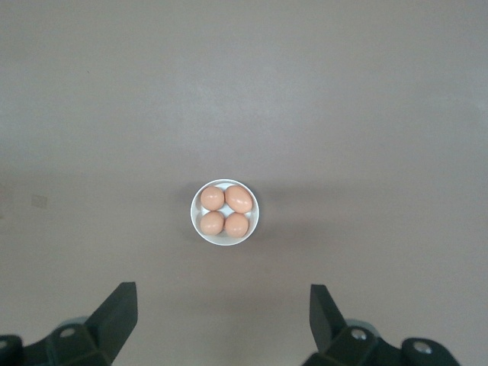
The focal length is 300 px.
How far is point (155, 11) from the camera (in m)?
0.513
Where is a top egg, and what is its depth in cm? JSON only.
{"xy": [212, 194], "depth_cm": 51.0}
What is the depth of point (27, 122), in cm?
54.0
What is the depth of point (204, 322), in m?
0.598
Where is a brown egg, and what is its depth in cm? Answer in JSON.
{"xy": [238, 197], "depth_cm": 51.8}
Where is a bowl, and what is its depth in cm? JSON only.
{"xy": [221, 239], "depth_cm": 52.7}
